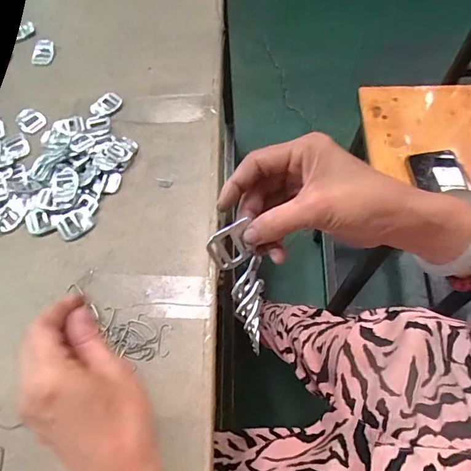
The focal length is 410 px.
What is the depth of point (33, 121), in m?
0.529
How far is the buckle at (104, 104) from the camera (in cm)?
53.3
